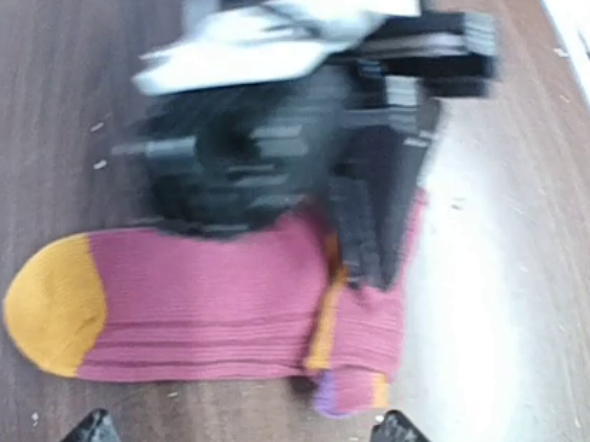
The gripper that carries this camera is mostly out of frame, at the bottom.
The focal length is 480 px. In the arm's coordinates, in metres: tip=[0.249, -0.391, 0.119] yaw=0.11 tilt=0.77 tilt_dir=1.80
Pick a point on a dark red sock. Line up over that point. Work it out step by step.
Dark red sock: at (201, 310)
Going straight down, the gripper lands at: (274, 394)
Offset right in the picture ≈ -0.031 m
Offset up in the picture ≈ 0.038 m
Picture right, in the arm's axes = (cos(yaw), sin(yaw)) = (cos(0.11), sin(0.11)) = (0.994, 0.110)
Picture up, in the arm's axes = (-sin(yaw), cos(yaw)) = (-0.110, 0.994)
Move = offset right * picture right + offset up * picture up = -0.031 * (0.994, 0.110) + 0.038 * (-0.110, 0.994) = (-0.035, 0.034) m
Goal = tip + move = (0.249, -0.391) + (-0.035, 0.034) = (0.214, -0.357) m
Distance to move = sqrt((-0.035)^2 + 0.034^2) = 0.049 m
Already lined up (within 0.02 m)? 0.049 >= 0.02, so no
